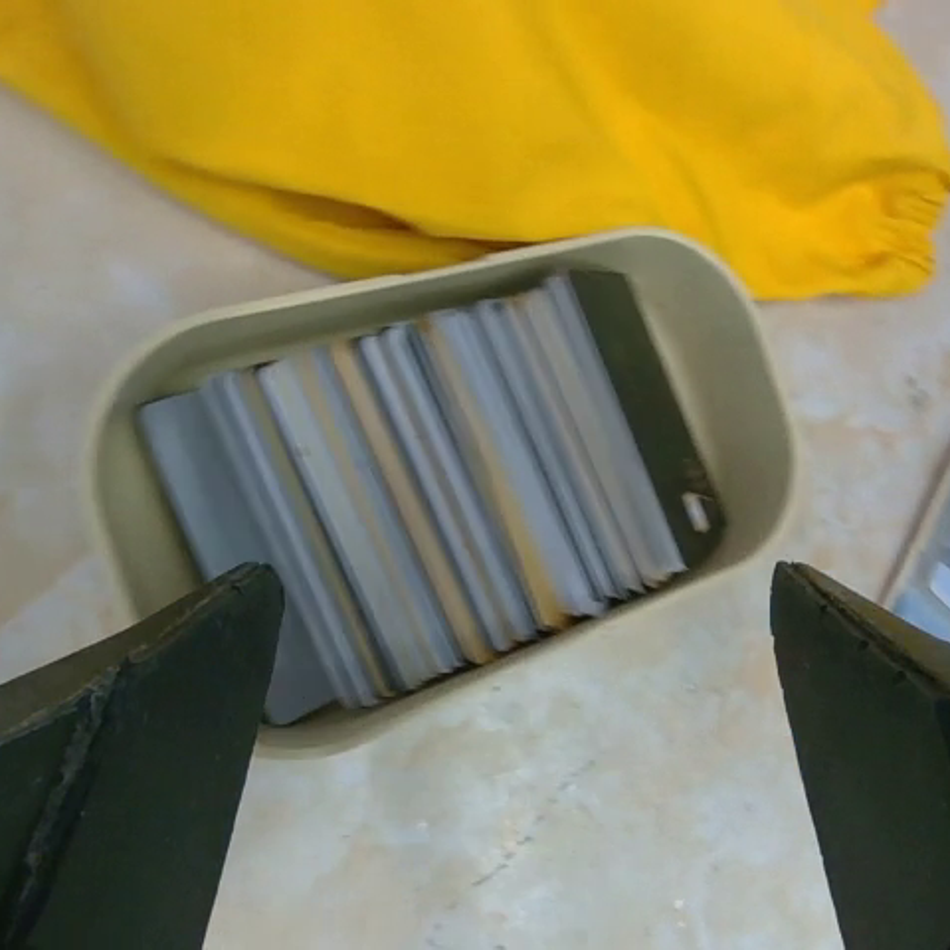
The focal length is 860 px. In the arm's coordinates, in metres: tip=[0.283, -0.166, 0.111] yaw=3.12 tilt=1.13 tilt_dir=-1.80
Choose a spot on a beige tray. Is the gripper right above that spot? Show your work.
Beige tray: at (703, 321)
Where the gripper would land: (416, 608)
Offset right in the picture: about 0.093 m
Offset up in the picture: about 0.093 m
Picture right, in the arm's axes = (cos(yaw), sin(yaw)) = (cos(3.12), sin(3.12)) = (-1.000, 0.022)
Picture up, in the arm's axes = (-sin(yaw), cos(yaw)) = (-0.022, -1.000)
Move = offset right * picture right + offset up * picture up = 0.093 * (-1.000, 0.022) + 0.093 * (-0.022, -1.000) = (-0.095, -0.091) m
Goal = tip + move = (0.283, -0.166) + (-0.095, -0.091) = (0.188, -0.257) m
Length of the move = sqrt((-0.095)^2 + (-0.091)^2) = 0.132 m
Lined up (within 0.02 m)? 0.132 >= 0.02, so no
